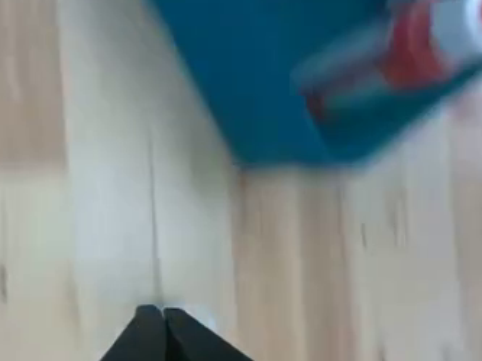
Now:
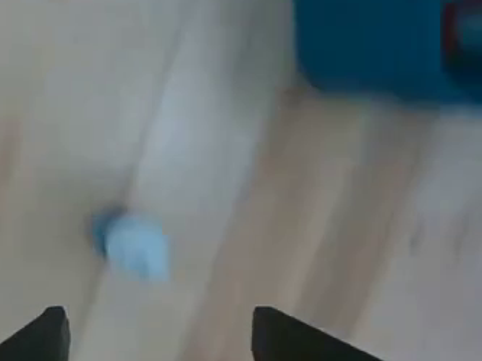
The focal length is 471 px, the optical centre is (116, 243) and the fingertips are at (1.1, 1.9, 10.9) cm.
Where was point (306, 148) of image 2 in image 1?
[263, 212]
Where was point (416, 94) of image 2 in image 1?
[312, 158]
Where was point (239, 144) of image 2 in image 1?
[218, 226]
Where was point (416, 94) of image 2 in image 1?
[312, 158]
